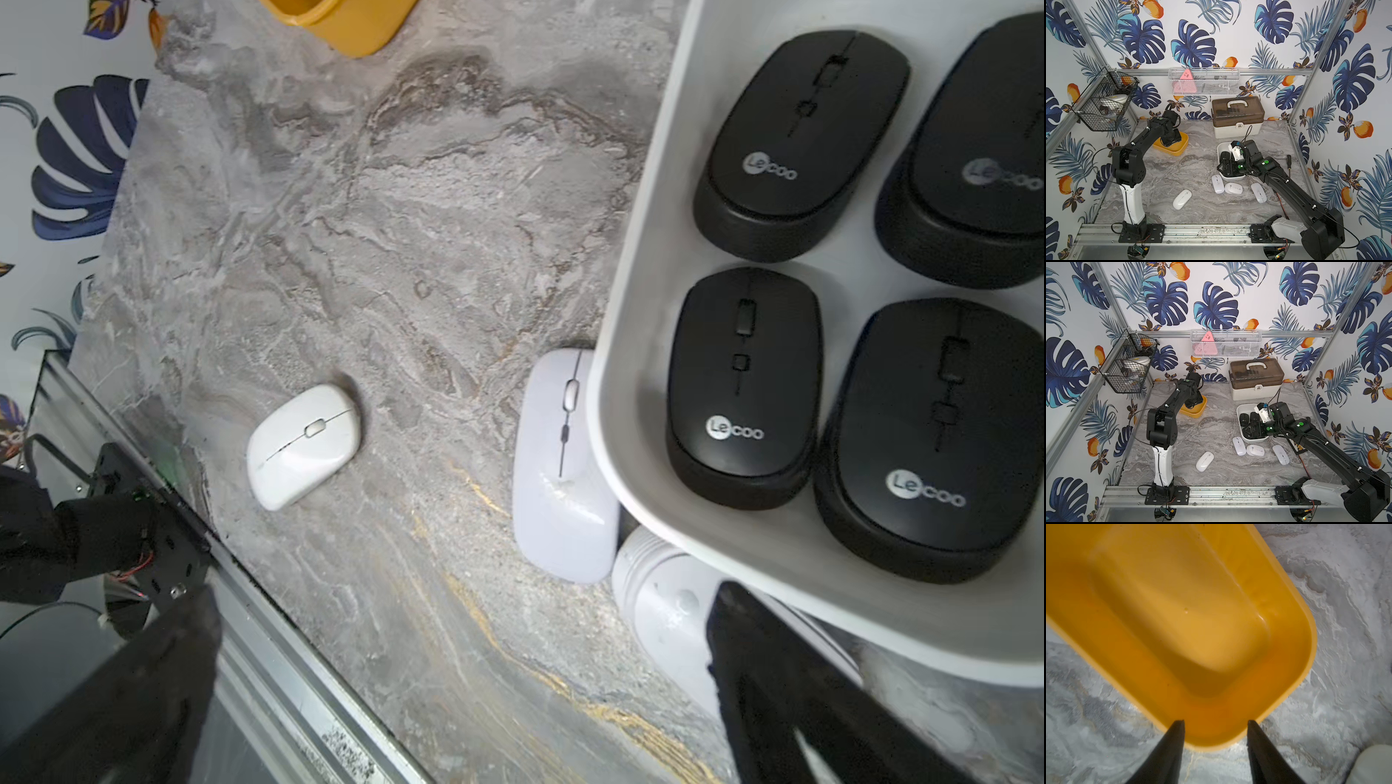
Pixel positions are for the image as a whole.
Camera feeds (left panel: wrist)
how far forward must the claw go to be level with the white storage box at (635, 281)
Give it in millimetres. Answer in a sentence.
Moving straight along its axis, the tool tip reaches the level of the white storage box at (635, 281) after 131 millimetres.
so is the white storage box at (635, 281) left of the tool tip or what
no
